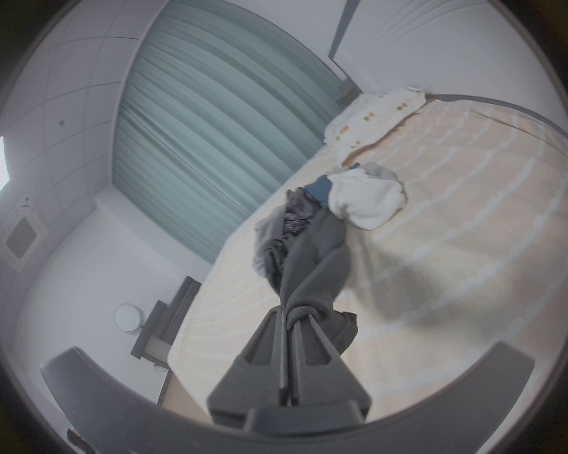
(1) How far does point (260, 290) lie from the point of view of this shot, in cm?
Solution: 47.6 centimetres
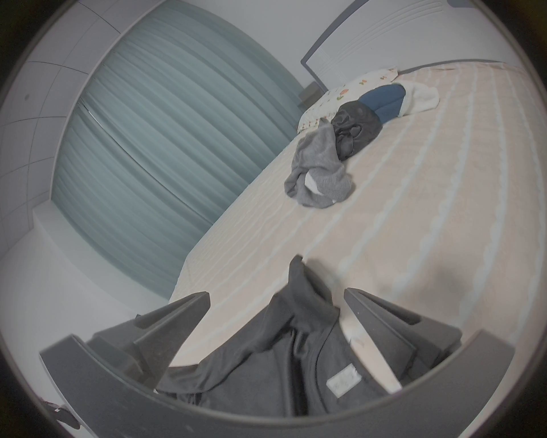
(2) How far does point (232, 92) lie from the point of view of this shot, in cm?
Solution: 108.7 centimetres
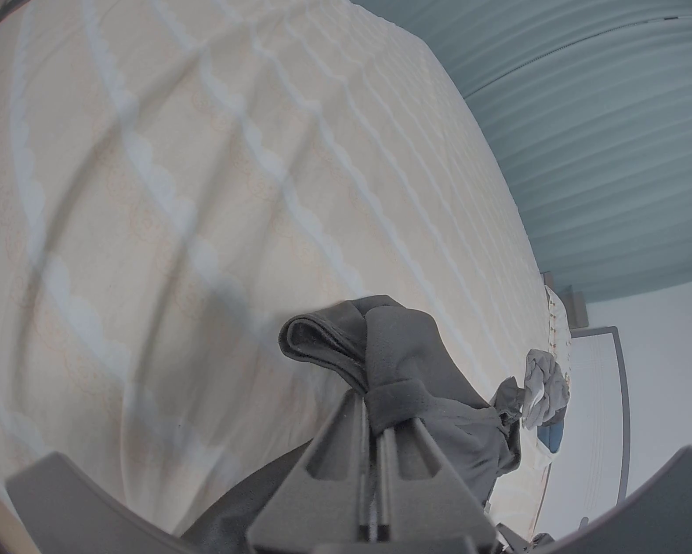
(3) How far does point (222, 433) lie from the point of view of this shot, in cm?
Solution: 10.5 centimetres
